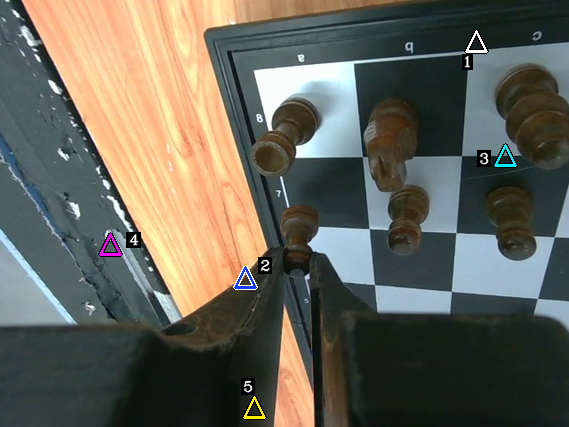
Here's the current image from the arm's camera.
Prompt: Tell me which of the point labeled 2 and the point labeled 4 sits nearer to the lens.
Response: the point labeled 2

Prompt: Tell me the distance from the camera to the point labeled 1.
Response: 10.8 centimetres

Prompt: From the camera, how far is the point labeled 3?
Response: 12.5 centimetres

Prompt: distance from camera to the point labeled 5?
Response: 8.1 centimetres

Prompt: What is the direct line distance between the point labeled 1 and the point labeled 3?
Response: 4.1 centimetres

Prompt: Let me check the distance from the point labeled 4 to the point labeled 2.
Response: 19.3 centimetres

